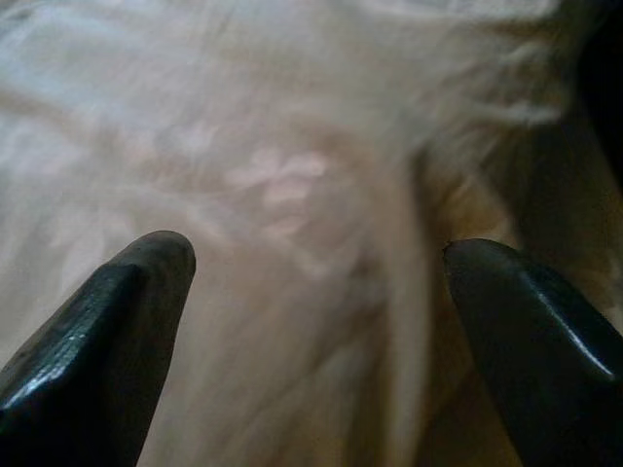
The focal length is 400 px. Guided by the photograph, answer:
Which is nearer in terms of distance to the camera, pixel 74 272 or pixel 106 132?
pixel 74 272

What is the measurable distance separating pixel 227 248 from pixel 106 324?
0.104 meters

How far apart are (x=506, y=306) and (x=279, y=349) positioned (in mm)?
88

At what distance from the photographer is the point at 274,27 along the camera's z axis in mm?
254

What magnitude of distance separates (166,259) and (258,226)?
85 mm

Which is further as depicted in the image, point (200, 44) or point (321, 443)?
point (200, 44)

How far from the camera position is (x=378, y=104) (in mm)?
209

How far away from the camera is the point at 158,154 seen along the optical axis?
0.198 meters

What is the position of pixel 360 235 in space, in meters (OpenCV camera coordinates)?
(0.023, 0.002, 0.167)

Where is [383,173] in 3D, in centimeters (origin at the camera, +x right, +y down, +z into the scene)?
(3.5, -2.7, 18.0)

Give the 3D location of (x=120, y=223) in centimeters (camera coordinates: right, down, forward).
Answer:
(-8.5, -0.4, 17.6)

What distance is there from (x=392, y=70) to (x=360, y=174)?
8.5 cm

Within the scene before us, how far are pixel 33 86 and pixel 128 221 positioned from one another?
5.48 inches

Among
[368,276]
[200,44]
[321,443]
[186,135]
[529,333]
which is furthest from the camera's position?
[200,44]

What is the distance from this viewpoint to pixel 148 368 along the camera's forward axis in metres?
0.074

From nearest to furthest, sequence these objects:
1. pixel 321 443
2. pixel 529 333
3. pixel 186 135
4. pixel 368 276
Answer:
pixel 529 333 < pixel 321 443 < pixel 368 276 < pixel 186 135

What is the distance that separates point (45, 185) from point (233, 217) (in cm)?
10.3

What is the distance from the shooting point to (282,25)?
25.4cm

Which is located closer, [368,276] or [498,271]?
[498,271]

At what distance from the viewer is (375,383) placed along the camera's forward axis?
142mm

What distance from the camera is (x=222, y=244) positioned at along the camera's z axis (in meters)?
0.167

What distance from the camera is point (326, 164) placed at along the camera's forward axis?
18.6cm

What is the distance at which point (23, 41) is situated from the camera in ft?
0.871
